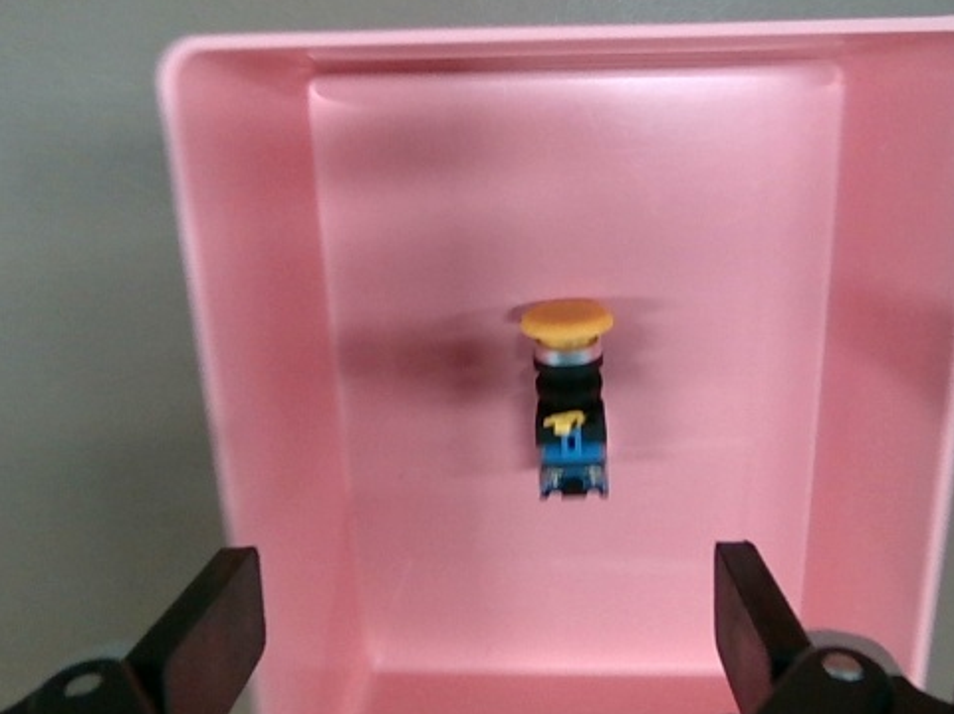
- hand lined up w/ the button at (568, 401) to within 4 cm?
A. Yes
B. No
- A
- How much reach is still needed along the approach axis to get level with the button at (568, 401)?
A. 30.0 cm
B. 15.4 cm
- B
